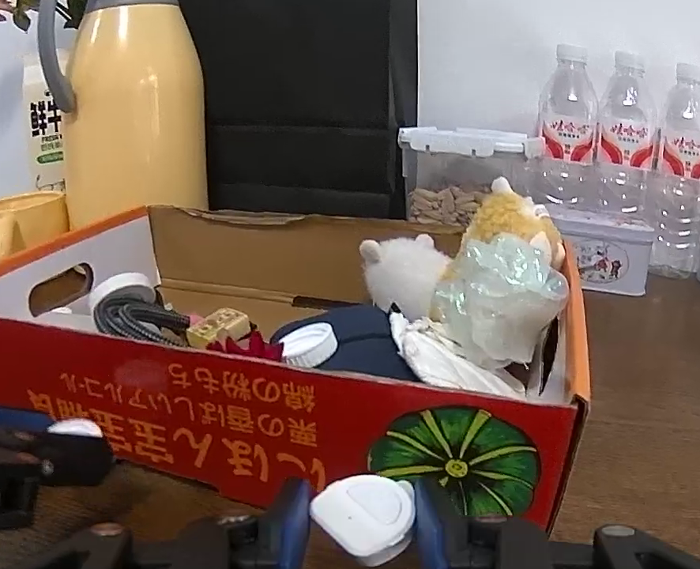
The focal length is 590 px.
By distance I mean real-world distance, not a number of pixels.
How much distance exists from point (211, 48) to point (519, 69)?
0.331m

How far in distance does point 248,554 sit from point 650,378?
12.99 inches

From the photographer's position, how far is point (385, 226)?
0.410 metres

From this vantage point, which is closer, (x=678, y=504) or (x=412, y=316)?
(x=678, y=504)

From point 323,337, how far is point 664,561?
0.199 metres

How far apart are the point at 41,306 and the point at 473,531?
1.153 ft

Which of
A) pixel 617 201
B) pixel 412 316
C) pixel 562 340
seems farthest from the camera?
pixel 617 201

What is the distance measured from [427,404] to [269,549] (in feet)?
0.329

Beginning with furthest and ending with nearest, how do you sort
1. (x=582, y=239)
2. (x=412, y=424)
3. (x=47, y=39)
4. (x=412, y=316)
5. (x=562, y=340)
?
(x=582, y=239) > (x=47, y=39) > (x=412, y=316) > (x=562, y=340) > (x=412, y=424)

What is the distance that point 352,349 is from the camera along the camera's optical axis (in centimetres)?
26.5

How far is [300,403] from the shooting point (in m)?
0.199

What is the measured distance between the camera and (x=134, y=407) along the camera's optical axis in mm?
227

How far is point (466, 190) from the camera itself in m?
0.520

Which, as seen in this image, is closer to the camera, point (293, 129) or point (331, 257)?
point (331, 257)

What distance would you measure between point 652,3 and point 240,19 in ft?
1.434

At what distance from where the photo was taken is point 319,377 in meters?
0.193

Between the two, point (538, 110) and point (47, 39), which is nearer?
point (47, 39)

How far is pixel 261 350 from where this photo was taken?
261mm

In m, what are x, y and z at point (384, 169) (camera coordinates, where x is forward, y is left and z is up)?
(0.555, -0.032, 0.110)

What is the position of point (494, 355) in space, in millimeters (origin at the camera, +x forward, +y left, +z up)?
(272, -69, -33)

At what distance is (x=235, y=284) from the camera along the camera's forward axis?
0.464 meters

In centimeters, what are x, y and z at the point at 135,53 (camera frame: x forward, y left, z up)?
(46.4, 18.6, 20.6)

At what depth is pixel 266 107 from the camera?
58.3 centimetres
